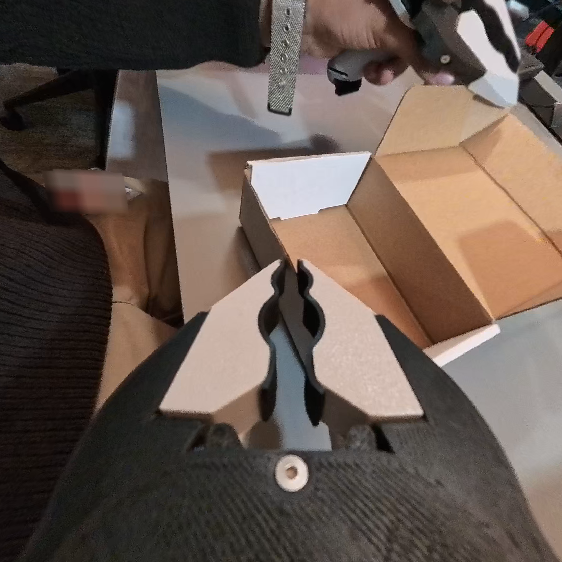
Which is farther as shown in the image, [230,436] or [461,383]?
[461,383]

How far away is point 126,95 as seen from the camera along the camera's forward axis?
2.130 feet

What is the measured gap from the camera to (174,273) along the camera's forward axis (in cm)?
31.0

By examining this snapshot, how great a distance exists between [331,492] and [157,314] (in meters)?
0.292

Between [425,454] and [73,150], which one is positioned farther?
[73,150]

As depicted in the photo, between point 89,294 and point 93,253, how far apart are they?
0.040 metres

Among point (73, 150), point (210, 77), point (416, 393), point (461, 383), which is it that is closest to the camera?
point (416, 393)

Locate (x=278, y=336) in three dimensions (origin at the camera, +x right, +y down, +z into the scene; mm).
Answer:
(-1, 38, 186)

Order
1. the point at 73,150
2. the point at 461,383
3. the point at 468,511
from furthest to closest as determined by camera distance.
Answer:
the point at 73,150
the point at 461,383
the point at 468,511

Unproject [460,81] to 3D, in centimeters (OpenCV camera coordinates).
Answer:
(13.5, -15.0, 20.1)

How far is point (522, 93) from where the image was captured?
47.8 cm

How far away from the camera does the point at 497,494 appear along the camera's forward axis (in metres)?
0.048

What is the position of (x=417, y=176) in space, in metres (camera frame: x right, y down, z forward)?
(0.113, -0.086, 0.222)

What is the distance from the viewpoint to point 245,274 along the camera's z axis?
20.3 cm

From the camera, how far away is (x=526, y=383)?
0.673 ft

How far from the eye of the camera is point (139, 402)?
0.067 metres

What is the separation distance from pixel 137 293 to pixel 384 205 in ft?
0.786

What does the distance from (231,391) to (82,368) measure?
18.0cm

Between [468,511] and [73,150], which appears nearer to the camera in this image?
[468,511]

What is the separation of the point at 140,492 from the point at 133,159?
2.710 ft

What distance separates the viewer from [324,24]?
206 mm

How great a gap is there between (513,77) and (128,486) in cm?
32.7

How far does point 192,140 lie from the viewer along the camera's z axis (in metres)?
0.256
